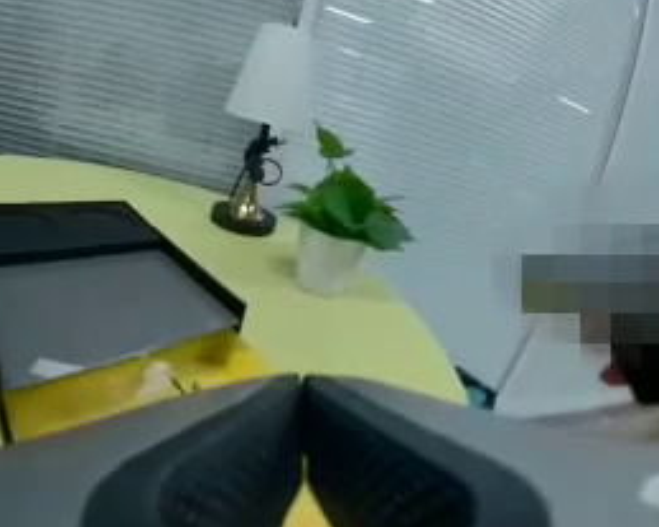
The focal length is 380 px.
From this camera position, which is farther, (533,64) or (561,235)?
(561,235)

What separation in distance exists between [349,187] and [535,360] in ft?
4.36

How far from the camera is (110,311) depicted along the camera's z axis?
0.945 ft

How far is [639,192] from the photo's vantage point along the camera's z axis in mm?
1276

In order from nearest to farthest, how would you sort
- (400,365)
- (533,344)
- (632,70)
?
(400,365)
(632,70)
(533,344)

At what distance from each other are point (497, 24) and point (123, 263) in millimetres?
1073

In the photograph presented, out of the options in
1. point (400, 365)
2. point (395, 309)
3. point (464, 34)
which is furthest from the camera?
point (464, 34)

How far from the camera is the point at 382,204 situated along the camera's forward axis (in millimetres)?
540

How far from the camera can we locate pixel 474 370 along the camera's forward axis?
1.44m

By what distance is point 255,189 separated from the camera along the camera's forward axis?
704mm

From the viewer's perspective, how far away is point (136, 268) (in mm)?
355

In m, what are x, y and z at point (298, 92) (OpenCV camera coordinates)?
(-0.049, -0.286, 0.601)

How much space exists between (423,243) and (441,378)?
0.70 meters

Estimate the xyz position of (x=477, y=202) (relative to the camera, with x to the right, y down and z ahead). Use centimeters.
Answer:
(44.2, -17.2, 111.3)

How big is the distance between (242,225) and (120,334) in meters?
0.43

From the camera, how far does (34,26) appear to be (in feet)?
2.11

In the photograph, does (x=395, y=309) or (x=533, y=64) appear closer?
(x=395, y=309)

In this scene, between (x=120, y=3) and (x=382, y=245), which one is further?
(x=120, y=3)

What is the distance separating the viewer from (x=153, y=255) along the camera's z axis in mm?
384

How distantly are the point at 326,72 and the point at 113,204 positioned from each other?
25.16 inches

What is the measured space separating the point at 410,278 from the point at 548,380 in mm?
887

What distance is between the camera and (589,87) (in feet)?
3.39

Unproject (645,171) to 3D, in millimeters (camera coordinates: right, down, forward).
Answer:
(1214, -294, 1241)
